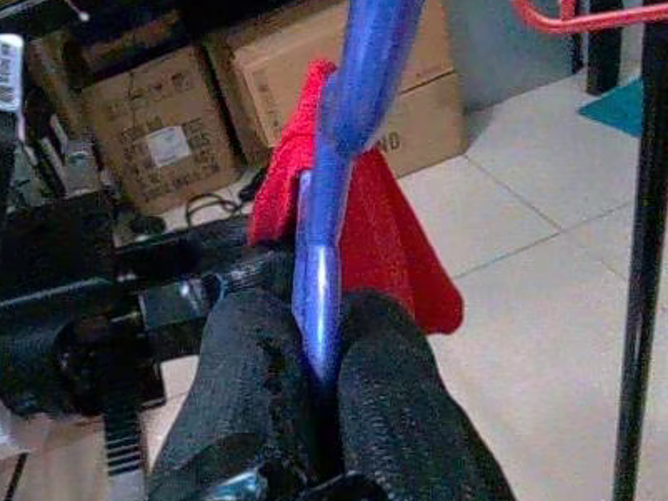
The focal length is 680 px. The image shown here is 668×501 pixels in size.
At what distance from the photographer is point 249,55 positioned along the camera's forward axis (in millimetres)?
1366

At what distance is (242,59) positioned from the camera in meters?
1.358

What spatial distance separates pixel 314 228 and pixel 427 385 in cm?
2.2

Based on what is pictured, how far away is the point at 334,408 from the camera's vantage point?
76 millimetres

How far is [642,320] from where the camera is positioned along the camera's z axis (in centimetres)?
65.3

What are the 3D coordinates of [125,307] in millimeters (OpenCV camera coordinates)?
(-51, 14, 160)

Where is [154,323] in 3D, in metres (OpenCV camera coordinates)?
(-0.044, 0.018, 0.160)

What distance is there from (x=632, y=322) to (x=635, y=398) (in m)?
0.090

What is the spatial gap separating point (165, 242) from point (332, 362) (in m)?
0.106

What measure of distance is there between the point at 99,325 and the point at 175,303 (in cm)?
2.0

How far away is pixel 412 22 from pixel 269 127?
1.377 metres

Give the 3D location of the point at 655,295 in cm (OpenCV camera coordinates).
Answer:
(28.6, 4.1, 63.6)

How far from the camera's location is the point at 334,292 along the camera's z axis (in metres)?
0.081

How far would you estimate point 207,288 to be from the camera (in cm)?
15.8

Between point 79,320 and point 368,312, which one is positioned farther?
point 79,320

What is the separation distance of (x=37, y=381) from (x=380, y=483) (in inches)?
4.65

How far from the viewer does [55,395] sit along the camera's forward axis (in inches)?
6.12

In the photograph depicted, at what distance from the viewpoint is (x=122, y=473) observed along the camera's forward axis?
15.2cm

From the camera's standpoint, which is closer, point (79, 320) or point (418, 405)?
point (418, 405)

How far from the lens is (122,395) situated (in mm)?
163
